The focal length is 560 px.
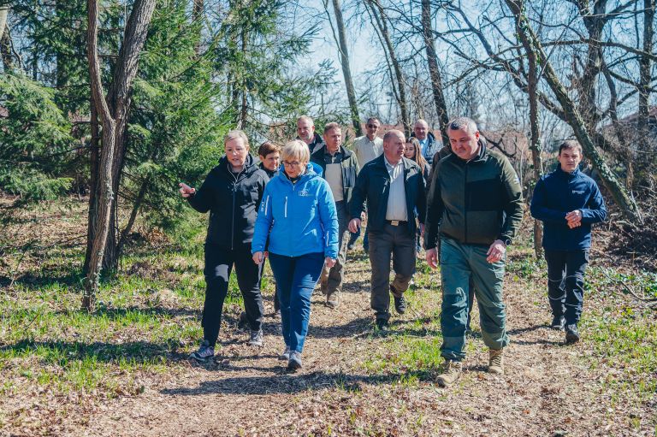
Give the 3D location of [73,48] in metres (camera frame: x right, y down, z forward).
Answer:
(-3.85, -2.57, 8.50)

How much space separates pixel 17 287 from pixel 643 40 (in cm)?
1483

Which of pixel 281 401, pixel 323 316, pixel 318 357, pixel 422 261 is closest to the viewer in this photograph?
pixel 281 401

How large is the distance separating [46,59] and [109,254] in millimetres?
3135

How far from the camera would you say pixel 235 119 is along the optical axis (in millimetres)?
11398

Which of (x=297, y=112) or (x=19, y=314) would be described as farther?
(x=297, y=112)

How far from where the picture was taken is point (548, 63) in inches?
416

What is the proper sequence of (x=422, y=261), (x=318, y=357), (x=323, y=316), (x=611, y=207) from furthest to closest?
(x=611, y=207) > (x=422, y=261) > (x=323, y=316) > (x=318, y=357)

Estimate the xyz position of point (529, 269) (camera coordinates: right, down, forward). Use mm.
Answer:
(3669, 935, 10258)

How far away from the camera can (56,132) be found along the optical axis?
7777 mm

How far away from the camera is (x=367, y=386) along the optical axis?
5156mm

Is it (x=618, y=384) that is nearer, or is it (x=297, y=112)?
(x=618, y=384)

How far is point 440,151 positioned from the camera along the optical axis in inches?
284

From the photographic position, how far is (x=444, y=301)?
5.35 meters

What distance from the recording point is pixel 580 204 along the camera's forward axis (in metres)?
6.62

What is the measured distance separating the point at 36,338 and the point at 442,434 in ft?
14.4

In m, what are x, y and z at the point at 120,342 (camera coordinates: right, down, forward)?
(-2.29, 1.36, 6.20)

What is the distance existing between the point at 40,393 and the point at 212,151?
4.89 m

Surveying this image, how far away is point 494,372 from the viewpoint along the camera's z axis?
545cm

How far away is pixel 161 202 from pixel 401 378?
5384 mm

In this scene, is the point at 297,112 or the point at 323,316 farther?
the point at 297,112

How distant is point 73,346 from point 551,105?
1138 centimetres

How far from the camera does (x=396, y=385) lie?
5137 millimetres
